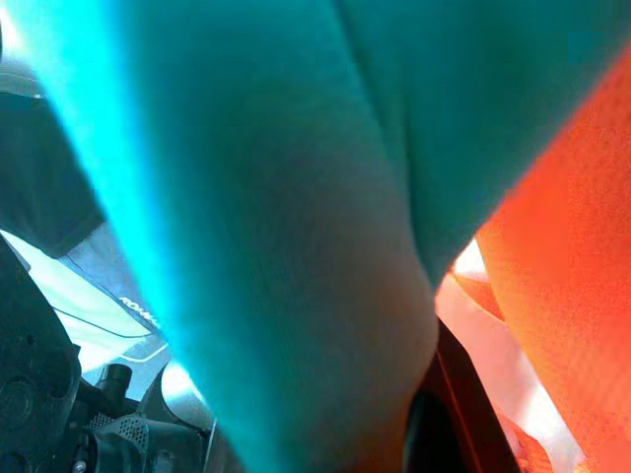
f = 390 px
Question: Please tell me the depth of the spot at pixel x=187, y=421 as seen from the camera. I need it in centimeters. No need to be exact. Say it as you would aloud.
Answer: Twenty-eight centimetres

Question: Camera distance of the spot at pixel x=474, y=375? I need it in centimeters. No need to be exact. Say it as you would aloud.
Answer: Seven centimetres

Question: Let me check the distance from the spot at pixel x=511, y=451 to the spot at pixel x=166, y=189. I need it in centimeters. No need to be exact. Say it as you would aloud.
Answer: Seven centimetres

